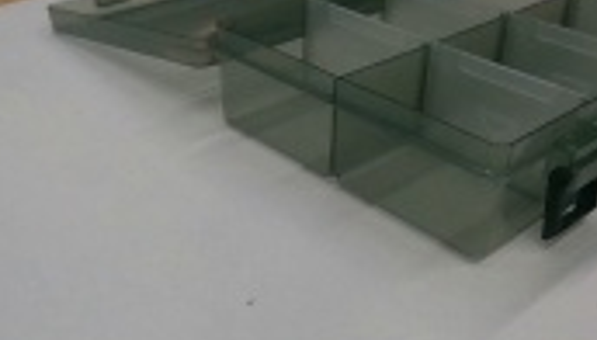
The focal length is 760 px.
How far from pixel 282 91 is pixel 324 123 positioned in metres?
0.021

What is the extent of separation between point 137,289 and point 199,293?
0.019m

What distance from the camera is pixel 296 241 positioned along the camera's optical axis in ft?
0.796

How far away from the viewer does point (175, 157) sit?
0.947ft

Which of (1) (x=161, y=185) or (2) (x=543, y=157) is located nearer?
(2) (x=543, y=157)

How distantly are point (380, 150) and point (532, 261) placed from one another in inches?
2.37

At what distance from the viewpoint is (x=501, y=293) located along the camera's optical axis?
0.223 m

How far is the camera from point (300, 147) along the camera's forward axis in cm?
28.2

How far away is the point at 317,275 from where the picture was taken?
0.745 feet

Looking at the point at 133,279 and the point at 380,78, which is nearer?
the point at 133,279

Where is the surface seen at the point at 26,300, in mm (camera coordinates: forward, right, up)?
(213, -79, -38)

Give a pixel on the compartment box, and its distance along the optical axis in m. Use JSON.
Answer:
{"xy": [491, 98], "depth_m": 0.265}

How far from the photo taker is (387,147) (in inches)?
9.77

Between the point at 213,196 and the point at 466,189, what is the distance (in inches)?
3.46

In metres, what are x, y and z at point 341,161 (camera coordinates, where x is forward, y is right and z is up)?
(0.265, 0.015, 0.002)

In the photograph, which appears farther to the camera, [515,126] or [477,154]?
[515,126]

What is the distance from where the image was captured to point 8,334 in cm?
20.0

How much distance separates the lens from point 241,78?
29.1 cm
